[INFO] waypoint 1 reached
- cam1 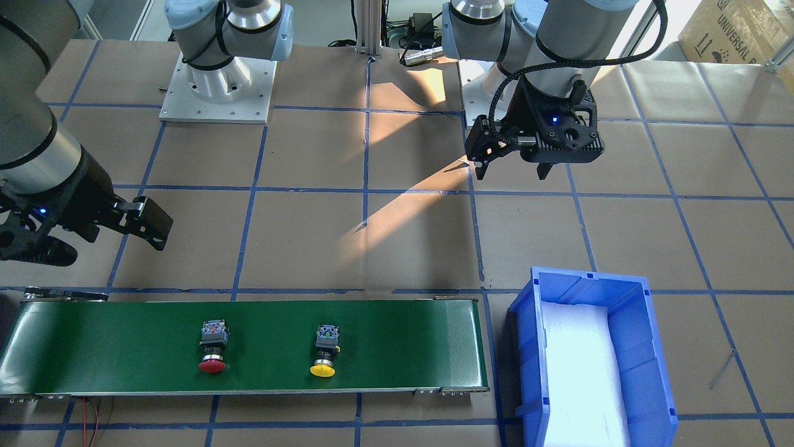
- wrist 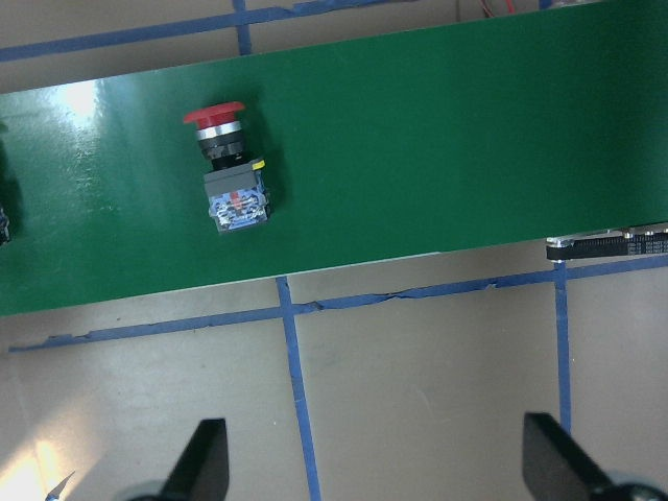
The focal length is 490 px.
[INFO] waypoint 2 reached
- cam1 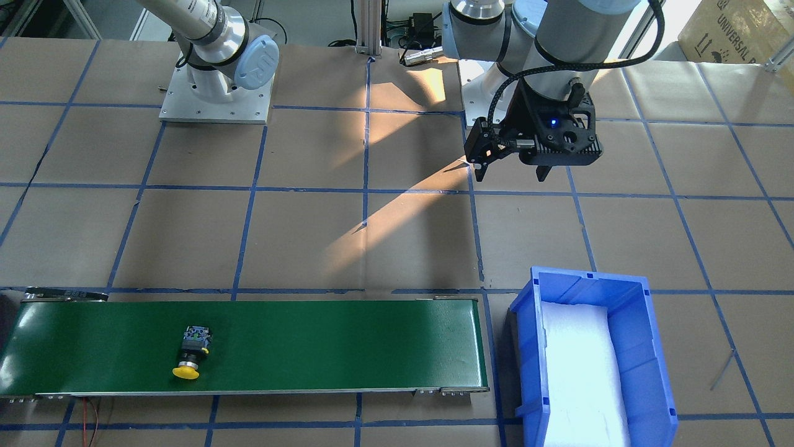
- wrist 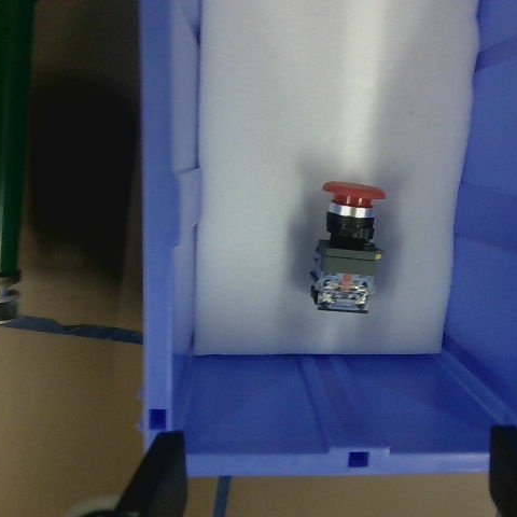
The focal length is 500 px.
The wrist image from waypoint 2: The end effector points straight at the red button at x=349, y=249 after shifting 1in right and 2in up.
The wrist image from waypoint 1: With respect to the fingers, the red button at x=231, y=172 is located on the left.
